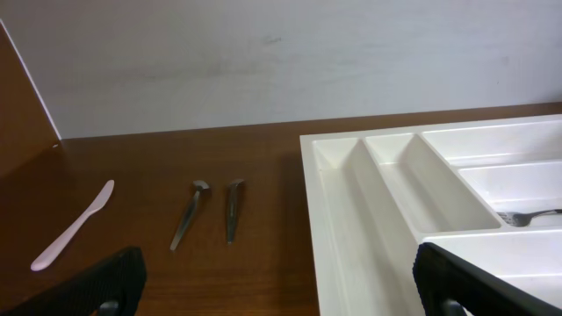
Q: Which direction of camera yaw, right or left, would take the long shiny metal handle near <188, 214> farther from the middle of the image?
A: Right
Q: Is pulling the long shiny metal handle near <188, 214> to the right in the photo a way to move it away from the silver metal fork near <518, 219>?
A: No
